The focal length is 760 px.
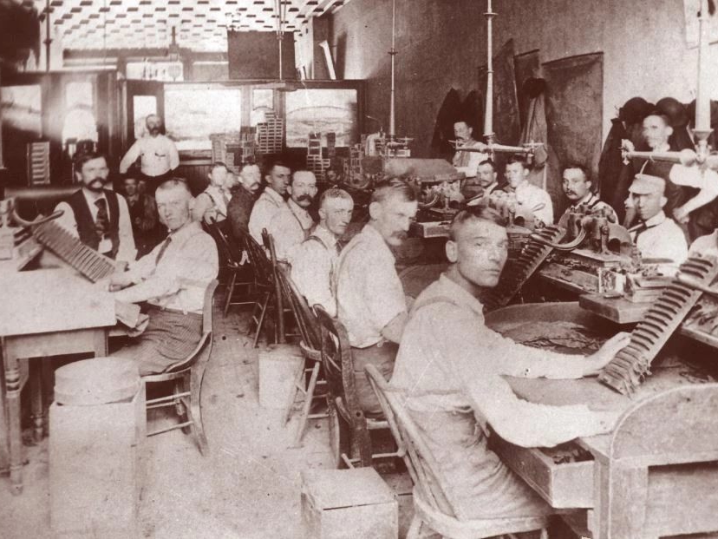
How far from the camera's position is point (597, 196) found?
371 cm

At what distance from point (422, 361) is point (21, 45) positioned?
2648 millimetres

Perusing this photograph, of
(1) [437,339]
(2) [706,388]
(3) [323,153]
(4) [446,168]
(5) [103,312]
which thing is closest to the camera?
(2) [706,388]

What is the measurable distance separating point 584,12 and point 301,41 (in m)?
4.83

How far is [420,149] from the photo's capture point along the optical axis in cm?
642

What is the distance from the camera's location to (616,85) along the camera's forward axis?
370cm

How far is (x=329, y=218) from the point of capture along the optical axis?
4.20 m

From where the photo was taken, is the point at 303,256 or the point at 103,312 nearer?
the point at 103,312

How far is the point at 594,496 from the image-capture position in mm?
1620

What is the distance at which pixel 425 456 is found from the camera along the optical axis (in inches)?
78.4

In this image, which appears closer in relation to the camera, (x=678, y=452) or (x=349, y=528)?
(x=678, y=452)

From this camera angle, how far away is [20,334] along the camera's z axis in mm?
3155

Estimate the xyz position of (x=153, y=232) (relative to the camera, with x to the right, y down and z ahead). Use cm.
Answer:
(-116, -21, 431)

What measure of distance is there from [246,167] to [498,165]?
239cm

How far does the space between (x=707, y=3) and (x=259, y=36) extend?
17.7ft

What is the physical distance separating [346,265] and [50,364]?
5.84 feet

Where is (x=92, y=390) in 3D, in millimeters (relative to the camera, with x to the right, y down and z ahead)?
(-1009, 456, 2907)

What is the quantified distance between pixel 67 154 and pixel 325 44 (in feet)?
15.5

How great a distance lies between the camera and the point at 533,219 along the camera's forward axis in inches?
162

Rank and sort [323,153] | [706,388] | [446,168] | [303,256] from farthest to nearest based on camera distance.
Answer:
[323,153] → [446,168] → [303,256] → [706,388]

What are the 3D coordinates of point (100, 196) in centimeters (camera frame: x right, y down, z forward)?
(-140, -40, 416)

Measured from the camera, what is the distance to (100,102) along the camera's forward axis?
14.2ft
